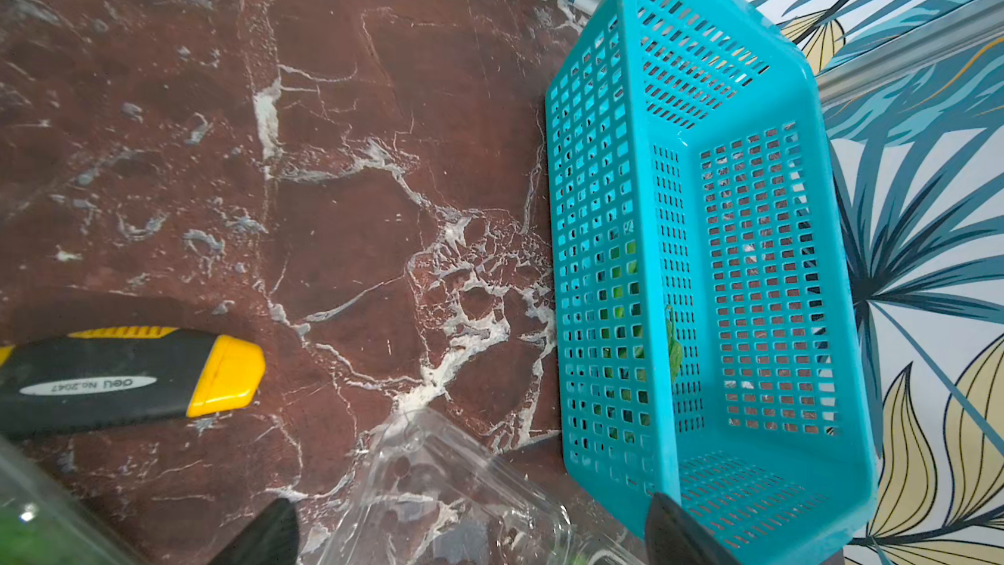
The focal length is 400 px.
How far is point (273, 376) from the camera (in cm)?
19.9
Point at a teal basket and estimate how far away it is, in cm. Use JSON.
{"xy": [695, 222], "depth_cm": 40.7}
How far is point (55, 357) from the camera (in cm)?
14.5
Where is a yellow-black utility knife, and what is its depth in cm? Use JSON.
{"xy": [95, 379], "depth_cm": 15.0}
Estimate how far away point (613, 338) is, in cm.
23.0
